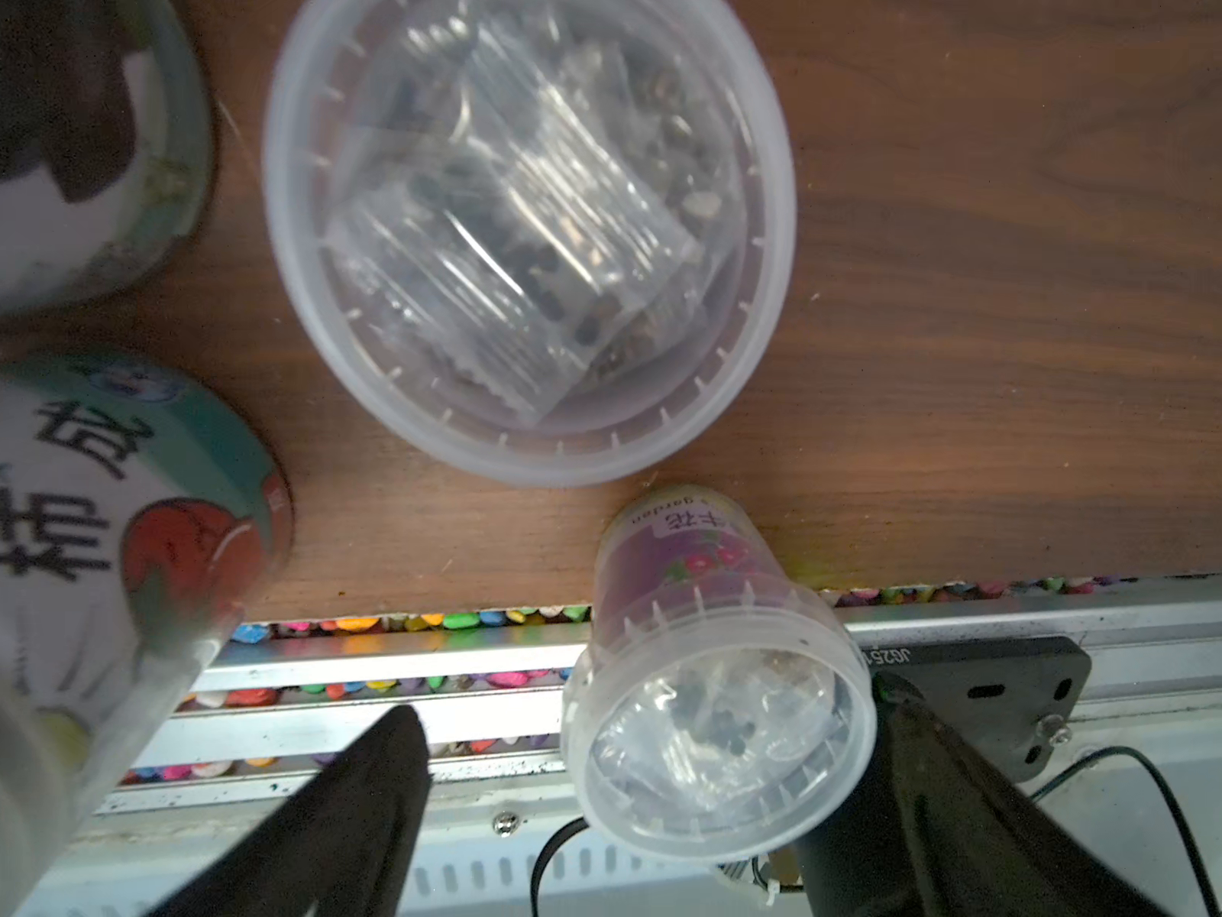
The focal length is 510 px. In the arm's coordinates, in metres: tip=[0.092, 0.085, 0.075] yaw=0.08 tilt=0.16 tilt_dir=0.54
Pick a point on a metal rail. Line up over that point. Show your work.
Metal rail: pixel (1107, 627)
Going straight down, the gripper lands at: (624, 528)
Error right in the image ≈ 0.199 m
Error up in the image ≈ -0.061 m
Image right, in the arm's axes = (cos(yaw), sin(yaw)) = (cos(0.08), sin(0.08)) = (0.997, 0.080)
Image up, in the arm's axes = (-sin(yaw), cos(yaw)) = (-0.080, 0.997)
Move = error right * image right + error up * image up = 0.199 * (0.997, 0.080) + (-0.061) * (-0.080, 0.997) = (0.203, -0.045) m
Target = tip + move = (0.092, 0.085) + (0.203, -0.045) = (0.295, 0.040) m
Distance to move = sqrt(0.203^2 + (-0.045)^2) = 0.208 m
Lined up before the move (within 0.02 m)? 0.208 >= 0.02, so no
